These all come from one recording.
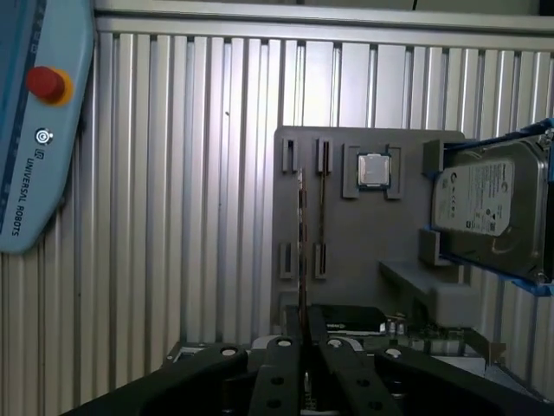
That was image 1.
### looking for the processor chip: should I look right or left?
right

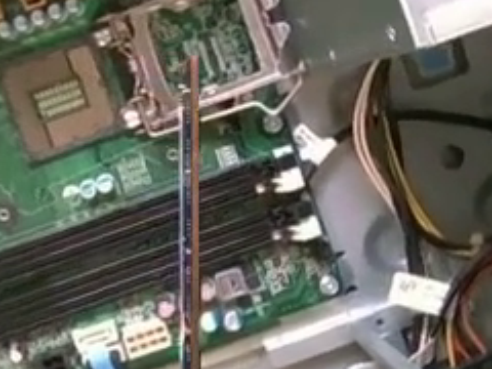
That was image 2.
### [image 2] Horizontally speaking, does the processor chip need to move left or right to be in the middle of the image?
right

